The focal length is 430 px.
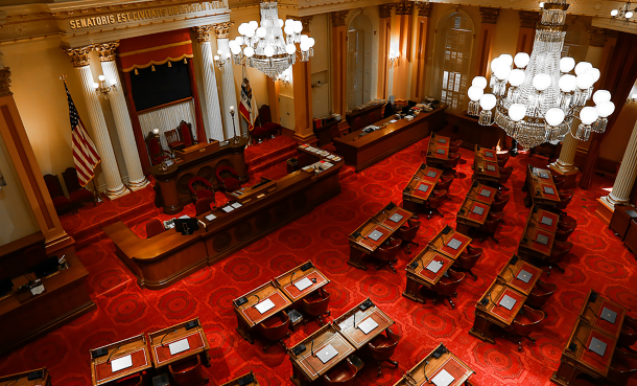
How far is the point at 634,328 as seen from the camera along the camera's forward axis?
6473 mm

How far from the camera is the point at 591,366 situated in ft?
19.0

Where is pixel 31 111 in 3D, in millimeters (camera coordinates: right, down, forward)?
(-6027, -1713, 9125)

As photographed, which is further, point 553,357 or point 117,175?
point 117,175

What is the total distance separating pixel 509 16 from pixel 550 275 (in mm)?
7567

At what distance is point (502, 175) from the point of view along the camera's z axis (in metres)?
11.0

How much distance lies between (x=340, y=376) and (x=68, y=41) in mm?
8081

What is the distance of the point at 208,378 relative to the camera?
642cm

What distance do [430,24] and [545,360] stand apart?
10.8 m

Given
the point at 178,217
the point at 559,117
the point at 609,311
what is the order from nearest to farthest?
the point at 559,117 < the point at 609,311 < the point at 178,217

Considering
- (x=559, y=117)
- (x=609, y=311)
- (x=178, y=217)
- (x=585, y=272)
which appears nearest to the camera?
(x=559, y=117)

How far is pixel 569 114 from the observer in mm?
5465

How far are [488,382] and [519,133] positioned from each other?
364 cm

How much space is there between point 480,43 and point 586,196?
5.23 m

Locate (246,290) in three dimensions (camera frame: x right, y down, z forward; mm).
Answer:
(-1348, 1830, 8180)

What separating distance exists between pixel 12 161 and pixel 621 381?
32.8 feet

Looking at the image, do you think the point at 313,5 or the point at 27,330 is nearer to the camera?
the point at 27,330

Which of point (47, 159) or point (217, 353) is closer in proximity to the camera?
point (217, 353)

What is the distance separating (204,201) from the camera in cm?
924

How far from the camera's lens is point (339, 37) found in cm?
1290

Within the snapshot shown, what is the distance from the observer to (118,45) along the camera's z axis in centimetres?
952

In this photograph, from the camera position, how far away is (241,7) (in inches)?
463

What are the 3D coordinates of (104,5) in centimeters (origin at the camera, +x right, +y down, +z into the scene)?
(-426, -373, 866)
